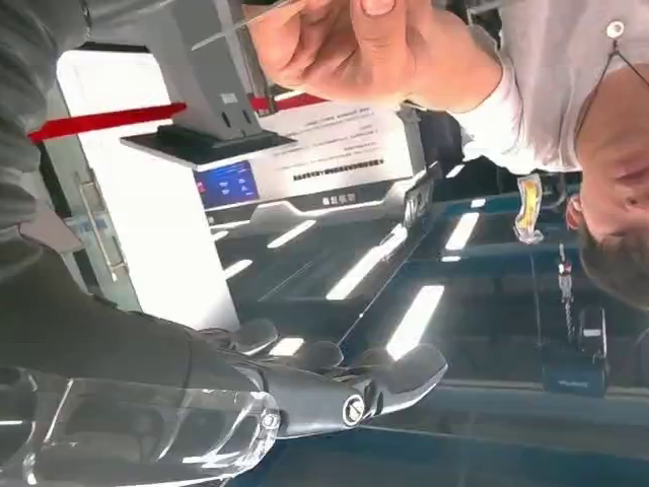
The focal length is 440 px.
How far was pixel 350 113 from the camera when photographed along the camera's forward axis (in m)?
7.61

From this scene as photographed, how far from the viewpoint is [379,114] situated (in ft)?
24.62

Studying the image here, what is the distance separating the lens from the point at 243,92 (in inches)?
55.95

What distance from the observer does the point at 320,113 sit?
304.66 inches

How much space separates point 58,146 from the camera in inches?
130.96
